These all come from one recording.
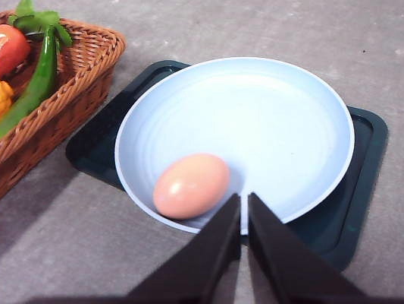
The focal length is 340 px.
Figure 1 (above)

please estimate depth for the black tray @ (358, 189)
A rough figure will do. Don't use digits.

eleven inches

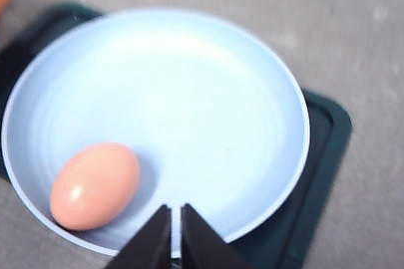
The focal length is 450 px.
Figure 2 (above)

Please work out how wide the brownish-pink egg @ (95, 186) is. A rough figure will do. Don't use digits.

two inches

